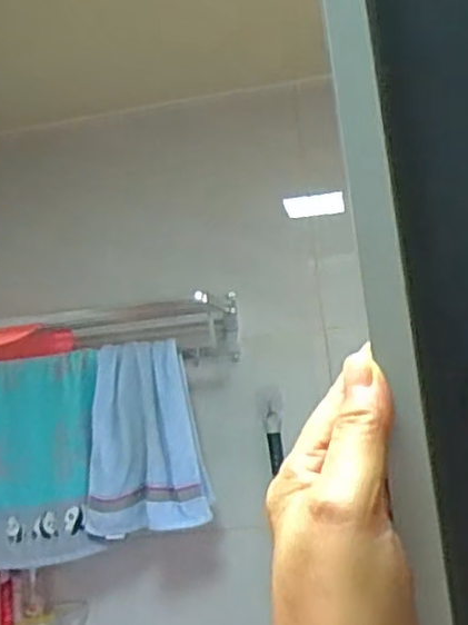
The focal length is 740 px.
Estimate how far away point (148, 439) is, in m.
1.397
